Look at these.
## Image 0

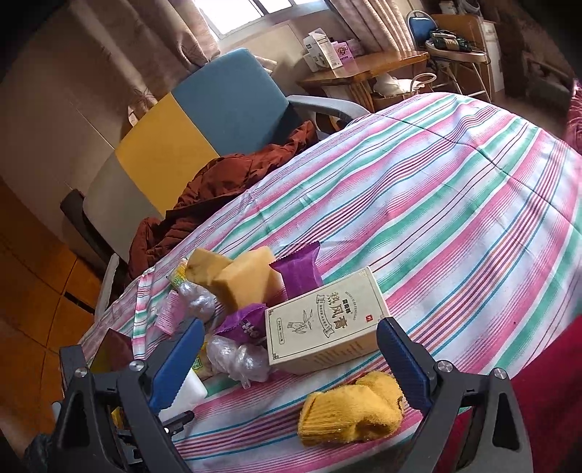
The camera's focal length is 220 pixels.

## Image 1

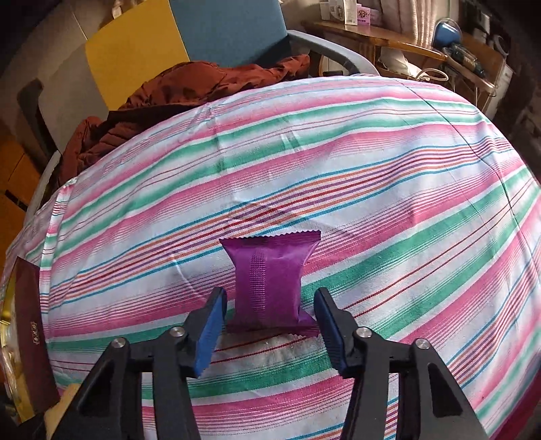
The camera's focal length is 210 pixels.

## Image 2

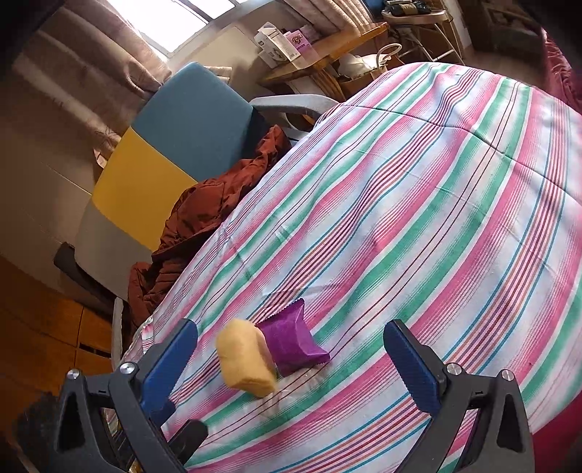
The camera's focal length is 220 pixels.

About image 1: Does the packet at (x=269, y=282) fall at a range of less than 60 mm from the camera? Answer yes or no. No.
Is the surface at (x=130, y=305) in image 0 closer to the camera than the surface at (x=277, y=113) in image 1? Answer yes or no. No.
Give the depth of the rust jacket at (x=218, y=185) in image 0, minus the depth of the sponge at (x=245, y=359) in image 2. 346 mm.
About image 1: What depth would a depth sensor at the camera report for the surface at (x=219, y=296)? 108 mm.
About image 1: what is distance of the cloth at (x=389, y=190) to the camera 149 mm.
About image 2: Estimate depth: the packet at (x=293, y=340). 180 mm.
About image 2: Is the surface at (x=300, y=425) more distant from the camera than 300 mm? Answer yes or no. No.
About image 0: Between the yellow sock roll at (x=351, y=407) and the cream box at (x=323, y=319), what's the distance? 68 mm.
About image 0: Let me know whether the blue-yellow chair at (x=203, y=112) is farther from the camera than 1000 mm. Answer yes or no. No.
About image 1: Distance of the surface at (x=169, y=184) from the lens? 189 mm.
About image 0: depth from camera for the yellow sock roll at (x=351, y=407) 103 mm.
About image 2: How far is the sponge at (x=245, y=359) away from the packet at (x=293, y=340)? 45 mm.
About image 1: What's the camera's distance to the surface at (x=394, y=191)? 147 mm.
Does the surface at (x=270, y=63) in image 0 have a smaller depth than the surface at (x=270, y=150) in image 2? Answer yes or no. No.
